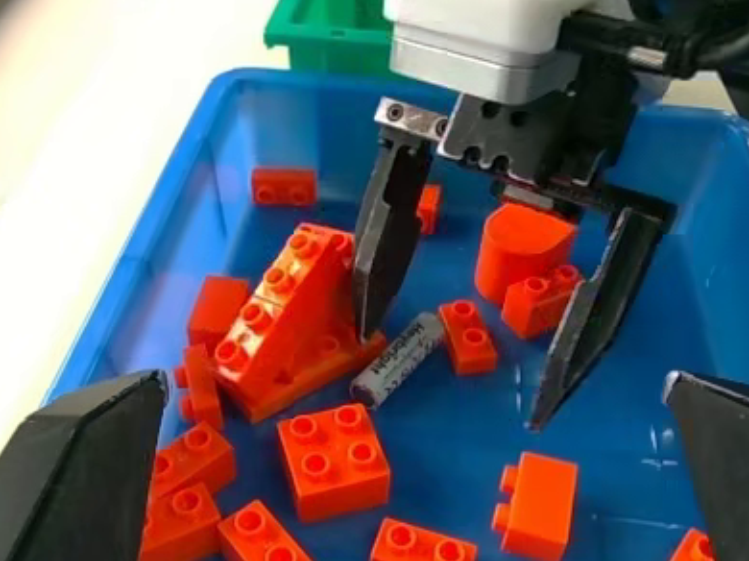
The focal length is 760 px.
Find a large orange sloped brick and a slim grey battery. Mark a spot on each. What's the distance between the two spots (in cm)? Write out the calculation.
Large orange sloped brick: pixel (289, 317), depth ≈ 24.7 cm
Slim grey battery: pixel (400, 360), depth ≈ 26.2 cm
Offset in the image plane ≈ 3.9 cm
Depth offset = 26.2 - 24.7 = 1.5 cm
Total distance = √(offset in the image plane² + depth offset²) = √(3.9² + 1.5²) = 4.2 cm
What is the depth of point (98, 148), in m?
0.372
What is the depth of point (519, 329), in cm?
28.4
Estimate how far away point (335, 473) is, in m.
0.225
